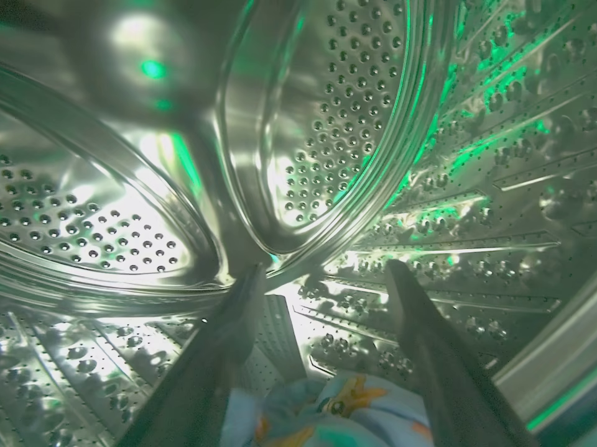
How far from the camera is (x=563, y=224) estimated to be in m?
0.173

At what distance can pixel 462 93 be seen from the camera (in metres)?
0.243

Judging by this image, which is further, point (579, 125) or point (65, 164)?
point (65, 164)

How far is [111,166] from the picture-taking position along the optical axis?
0.291m

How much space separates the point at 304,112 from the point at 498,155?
0.185 m

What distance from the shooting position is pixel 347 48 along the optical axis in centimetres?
28.0

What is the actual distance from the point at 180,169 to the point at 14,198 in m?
0.142

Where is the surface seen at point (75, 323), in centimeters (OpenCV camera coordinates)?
(-21.2, 9.5, 30.8)

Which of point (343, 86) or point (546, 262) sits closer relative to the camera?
point (546, 262)

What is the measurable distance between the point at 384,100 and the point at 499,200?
0.157 metres

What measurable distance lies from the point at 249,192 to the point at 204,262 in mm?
97

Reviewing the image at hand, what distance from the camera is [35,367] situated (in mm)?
265

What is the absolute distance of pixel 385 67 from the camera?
0.287 metres

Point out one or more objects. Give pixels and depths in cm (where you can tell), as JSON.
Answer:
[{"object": "blue printed garment", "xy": [339, 413]}, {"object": "steel drum", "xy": [60, 198], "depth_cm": 29.5}]

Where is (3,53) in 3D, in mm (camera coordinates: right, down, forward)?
(-215, -124, 226)

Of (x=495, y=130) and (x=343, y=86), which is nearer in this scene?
(x=495, y=130)

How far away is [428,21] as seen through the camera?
24.9cm

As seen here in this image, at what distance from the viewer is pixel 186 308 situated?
13.94 inches
